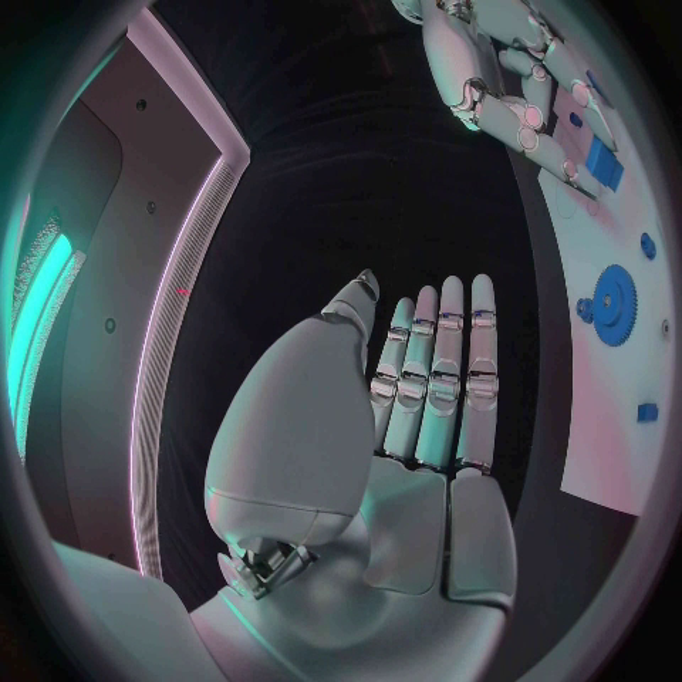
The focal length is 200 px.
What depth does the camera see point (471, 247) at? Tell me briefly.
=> Looks like 59 cm.
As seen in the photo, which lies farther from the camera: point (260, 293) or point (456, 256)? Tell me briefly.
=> point (260, 293)
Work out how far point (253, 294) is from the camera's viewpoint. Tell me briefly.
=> Estimated at 88 cm.
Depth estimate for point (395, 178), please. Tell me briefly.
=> Point (395, 178) sits about 76 cm away.
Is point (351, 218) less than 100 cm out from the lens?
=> Yep
